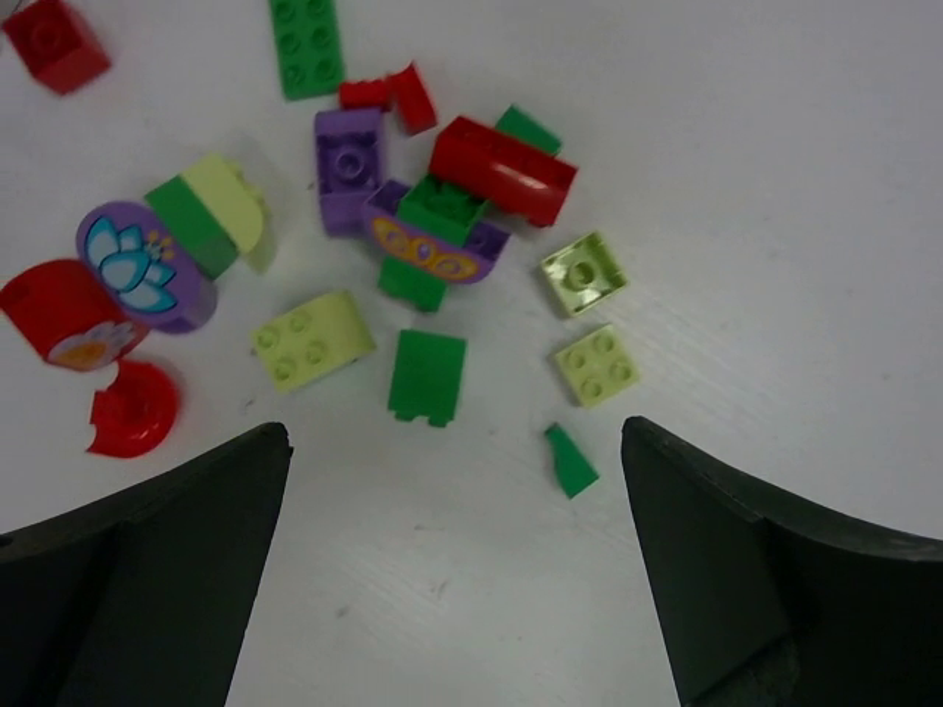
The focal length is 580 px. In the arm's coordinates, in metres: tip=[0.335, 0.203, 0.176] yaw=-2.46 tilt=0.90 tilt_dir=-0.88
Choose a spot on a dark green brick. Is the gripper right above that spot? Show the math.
Dark green brick: pixel (428, 374)
Going straight down, the gripper lands at: (469, 403)
Gap right in the image: about -0.018 m
Gap up in the image: about 0.014 m
Image right, in the arm's axes = (cos(yaw), sin(yaw)) = (cos(-2.46), sin(-2.46)) = (-0.777, -0.630)
Image up, in the arm's axes = (-sin(yaw), cos(yaw)) = (0.630, -0.777)
Move = gap right * image right + gap up * image up = -0.018 * (-0.777, -0.630) + 0.014 * (0.630, -0.777) = (0.023, 0.000) m
New position = tip + move = (0.335, 0.203) + (0.023, 0.000) = (0.358, 0.203) m
Distance to move = sqrt(0.023^2 + 0.000^2) = 0.023 m
Lined up (within 0.02 m)? 0.023 >= 0.02, so no
